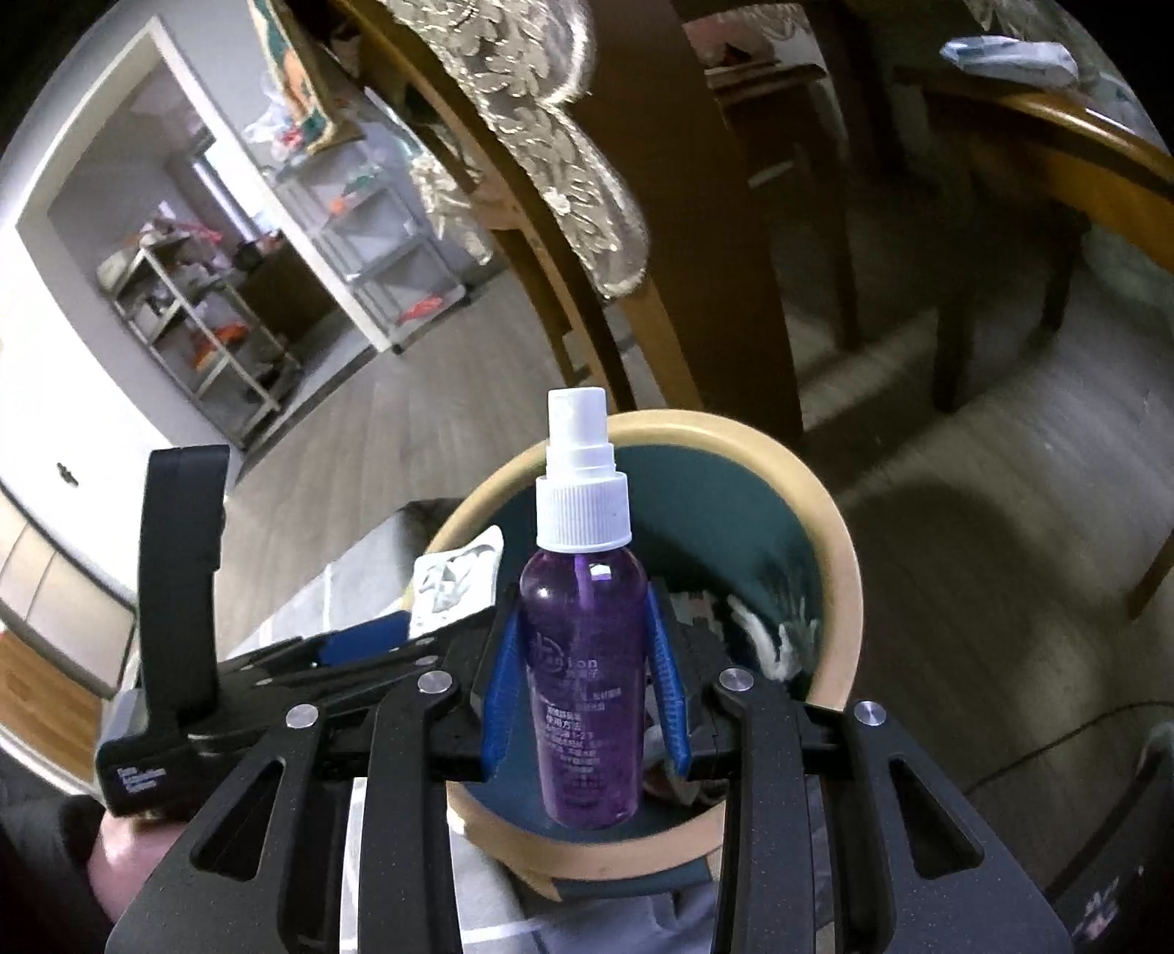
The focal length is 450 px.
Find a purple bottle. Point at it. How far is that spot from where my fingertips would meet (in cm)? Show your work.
Where the fingertips would meet: pixel (593, 608), depth ≈ 12.9 cm
Purple bottle: pixel (585, 588), depth ≈ 10.5 cm
Forward = object depth − fingertip depth = 10.5 − 12.9 = -2.4 cm
Right of the fingertips ≈ -0.2 cm
Down from the fingertips ≈ -1.2 cm
Straight-line distance = √(forward² + right² + down²) = √((-2.4)² + (-0.2)² + (-1.2)²) = 2.7 cm
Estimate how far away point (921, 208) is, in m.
0.737
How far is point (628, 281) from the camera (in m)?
0.272
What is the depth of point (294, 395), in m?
2.036
